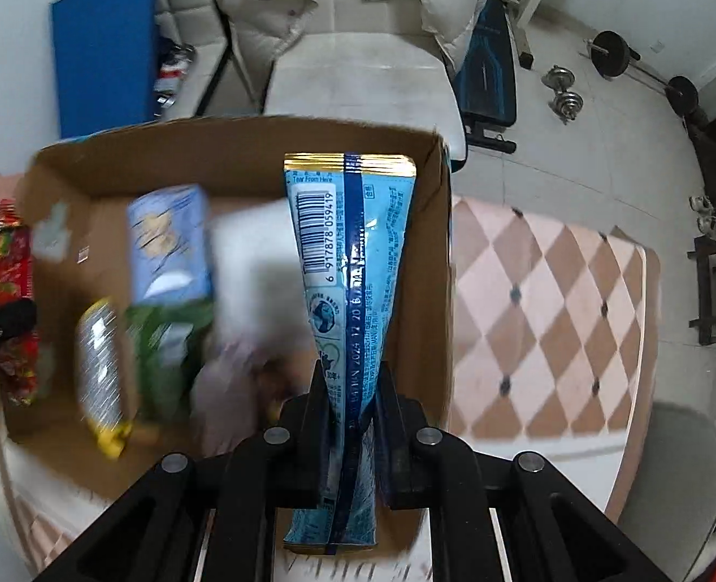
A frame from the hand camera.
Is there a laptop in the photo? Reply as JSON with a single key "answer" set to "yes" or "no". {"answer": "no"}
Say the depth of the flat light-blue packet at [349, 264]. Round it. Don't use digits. nine centimetres
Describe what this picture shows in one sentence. A black gripper holds a light-blue packet over a cardboard box containing several other packages, on a table with a diamond-patterned cover.
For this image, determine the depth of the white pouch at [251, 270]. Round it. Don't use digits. twenty centimetres
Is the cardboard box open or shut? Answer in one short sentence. The cardboard box is open.
